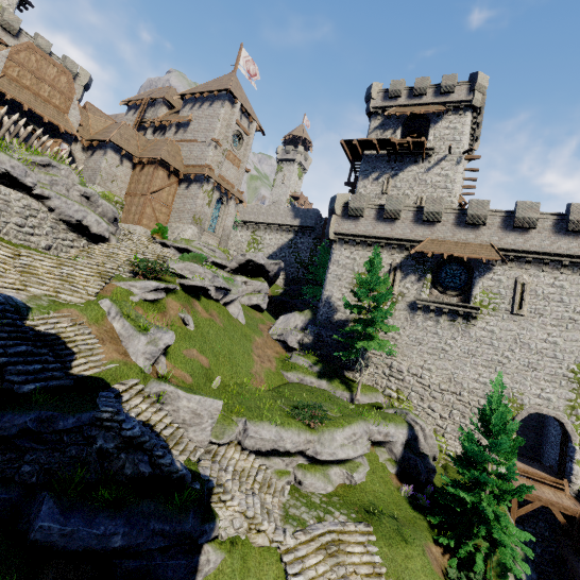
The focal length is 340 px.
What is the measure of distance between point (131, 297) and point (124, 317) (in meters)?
2.69

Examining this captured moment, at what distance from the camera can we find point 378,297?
2245 centimetres

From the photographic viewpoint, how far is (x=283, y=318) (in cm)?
3014

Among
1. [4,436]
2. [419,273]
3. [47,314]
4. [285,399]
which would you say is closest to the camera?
[4,436]

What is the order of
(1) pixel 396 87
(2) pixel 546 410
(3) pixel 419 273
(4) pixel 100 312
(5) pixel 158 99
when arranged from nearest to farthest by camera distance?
(4) pixel 100 312 → (2) pixel 546 410 → (3) pixel 419 273 → (1) pixel 396 87 → (5) pixel 158 99

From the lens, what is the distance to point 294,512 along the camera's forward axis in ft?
45.9

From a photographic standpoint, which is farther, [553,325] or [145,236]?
[145,236]

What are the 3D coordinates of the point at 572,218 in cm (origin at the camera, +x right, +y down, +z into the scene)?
(1830, -470, 2150)

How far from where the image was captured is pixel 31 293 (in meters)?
14.5

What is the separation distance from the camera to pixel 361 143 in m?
34.2

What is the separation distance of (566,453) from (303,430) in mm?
17156

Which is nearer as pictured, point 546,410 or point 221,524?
point 221,524

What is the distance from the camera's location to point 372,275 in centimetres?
2284

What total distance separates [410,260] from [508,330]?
318 inches

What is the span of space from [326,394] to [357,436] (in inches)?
150

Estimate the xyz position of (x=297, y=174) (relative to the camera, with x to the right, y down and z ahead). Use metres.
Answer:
(1.84, -26.74, 76.99)

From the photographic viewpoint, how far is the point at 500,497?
15.8 metres

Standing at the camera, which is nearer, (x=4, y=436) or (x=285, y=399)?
(x=4, y=436)

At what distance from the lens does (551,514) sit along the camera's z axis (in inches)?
783

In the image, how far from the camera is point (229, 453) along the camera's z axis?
14.6 meters

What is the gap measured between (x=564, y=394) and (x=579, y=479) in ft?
15.3

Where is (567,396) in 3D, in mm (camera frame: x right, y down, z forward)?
(17051, 6490, 20912)

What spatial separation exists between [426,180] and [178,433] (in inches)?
1195
